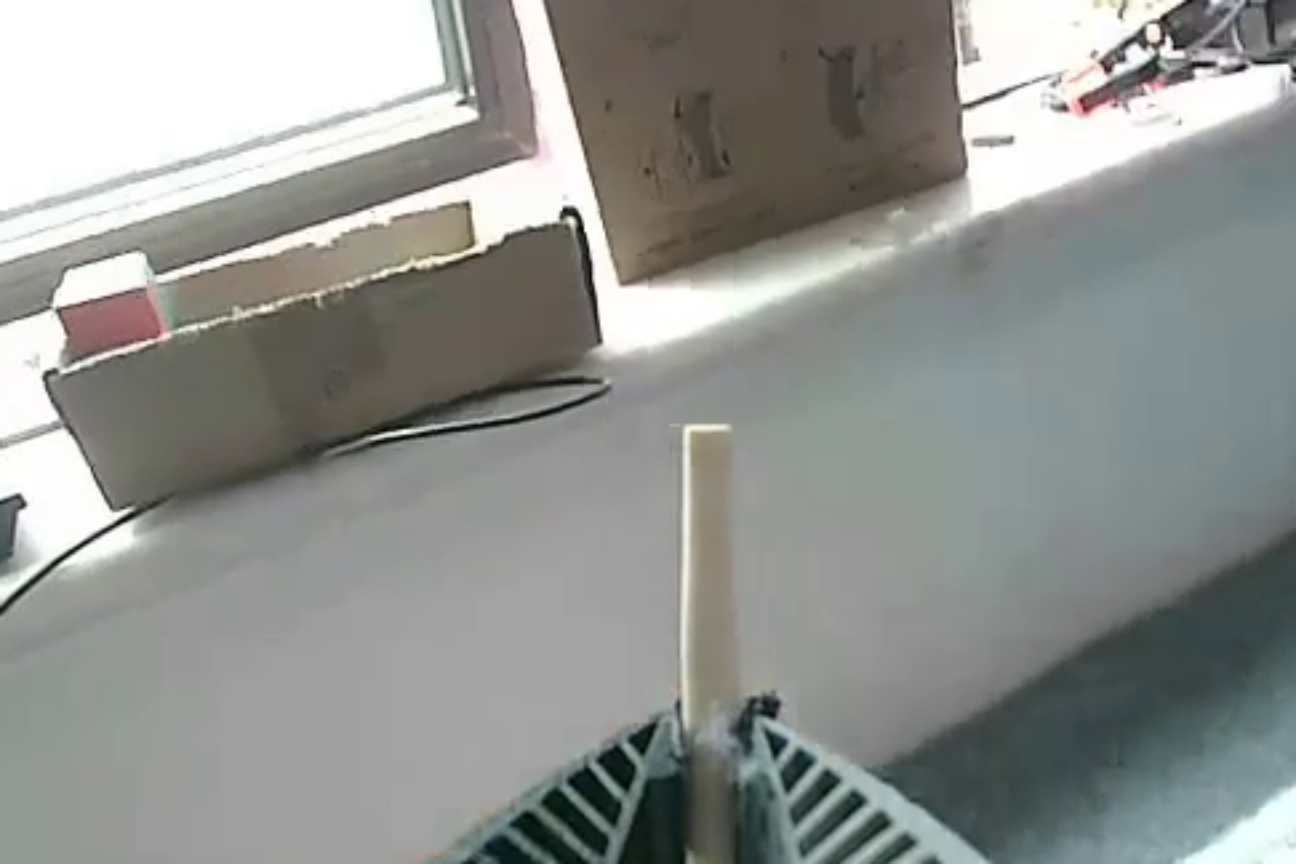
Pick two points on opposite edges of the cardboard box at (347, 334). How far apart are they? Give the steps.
Actual size ≈ 18.1 cm
Edge pixels: (65, 421), (585, 261)
Size in pixels = √((585 − 65)² + (421 − 261)²) = 544 px
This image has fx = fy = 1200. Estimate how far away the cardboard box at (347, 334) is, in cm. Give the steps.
Depth = focal length × actual size / size in pixels = 1200 × 18.1 / 544 = 39.9 cm
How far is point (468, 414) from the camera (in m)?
0.45
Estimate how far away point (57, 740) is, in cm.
42.4
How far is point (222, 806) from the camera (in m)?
0.47
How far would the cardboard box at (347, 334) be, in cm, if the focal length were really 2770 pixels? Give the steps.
Depth = focal length × actual size / size in pixels = 2770 × 18.1 / 544 = 92.2 cm
